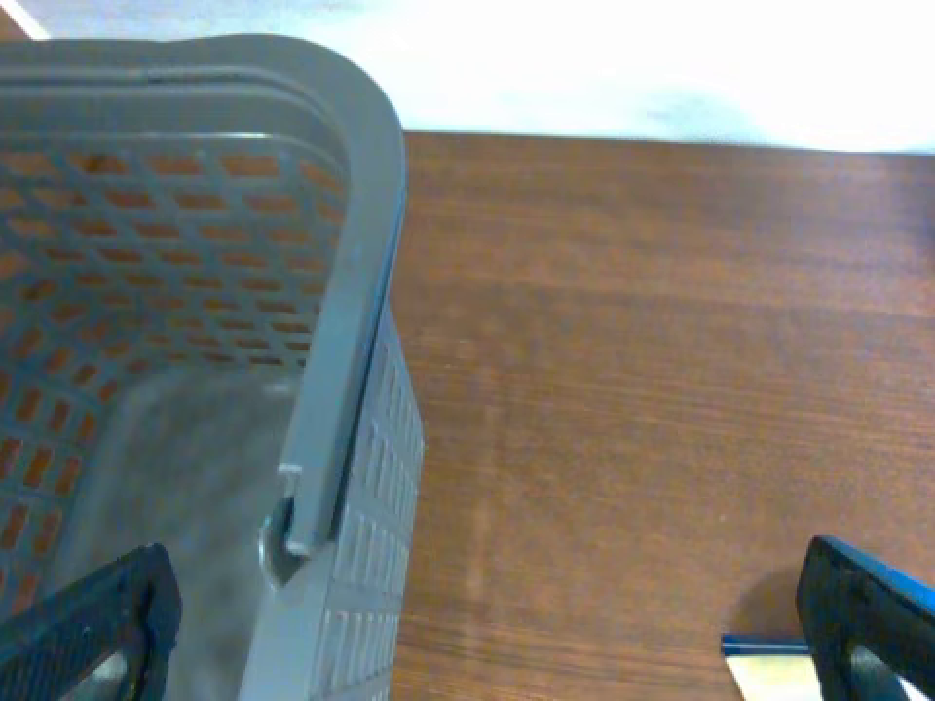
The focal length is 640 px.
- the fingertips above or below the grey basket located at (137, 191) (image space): below
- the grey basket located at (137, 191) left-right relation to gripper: left
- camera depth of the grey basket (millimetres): 322
